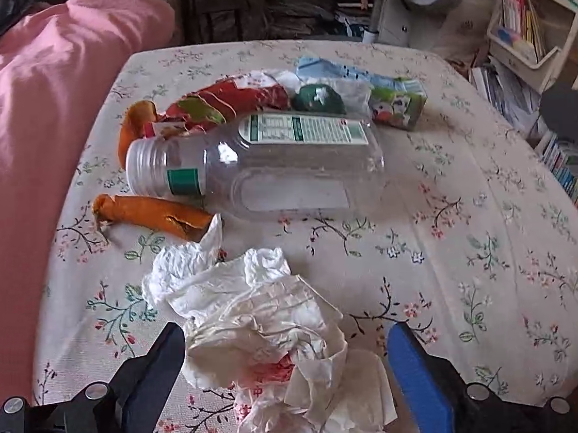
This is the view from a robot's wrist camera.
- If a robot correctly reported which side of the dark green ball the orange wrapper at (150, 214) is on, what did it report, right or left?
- left
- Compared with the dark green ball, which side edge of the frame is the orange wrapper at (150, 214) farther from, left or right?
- right
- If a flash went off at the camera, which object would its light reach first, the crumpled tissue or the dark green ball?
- the crumpled tissue
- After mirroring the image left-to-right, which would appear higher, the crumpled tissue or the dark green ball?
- the dark green ball
